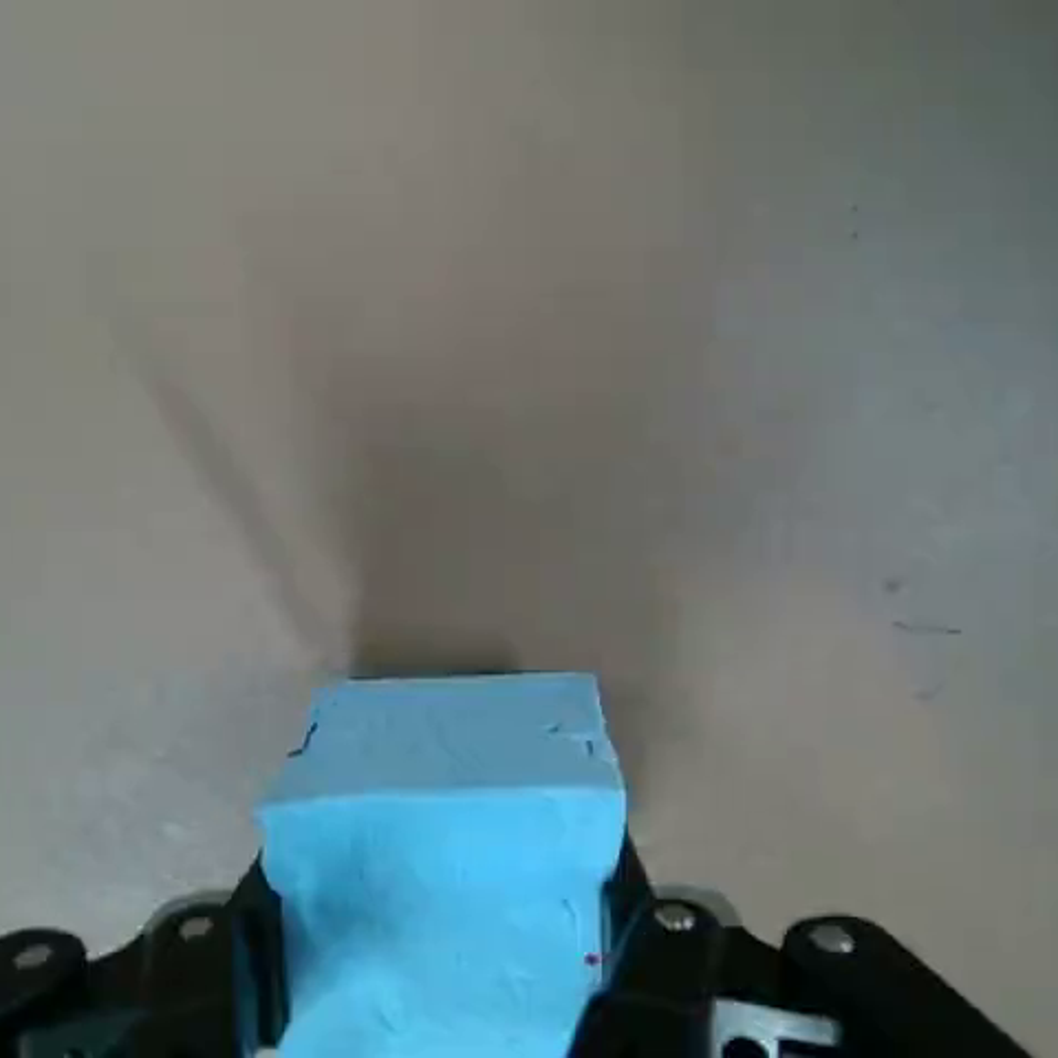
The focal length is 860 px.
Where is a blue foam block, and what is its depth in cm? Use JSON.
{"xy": [444, 816], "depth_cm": 12.2}
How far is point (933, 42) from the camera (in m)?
0.191
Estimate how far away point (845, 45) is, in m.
0.190
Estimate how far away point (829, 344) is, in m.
0.199
